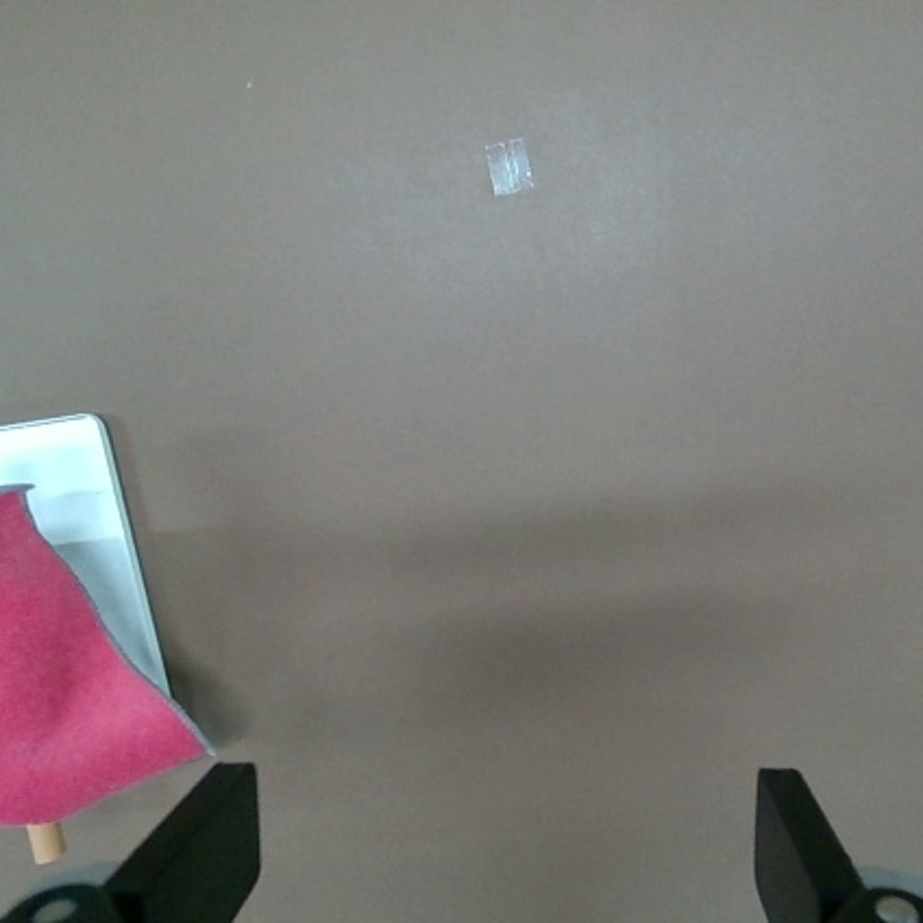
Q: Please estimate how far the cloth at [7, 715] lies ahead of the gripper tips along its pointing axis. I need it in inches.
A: 10.9 inches
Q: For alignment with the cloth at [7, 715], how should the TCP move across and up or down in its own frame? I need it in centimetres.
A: Left 28.9 centimetres and down 9.7 centimetres
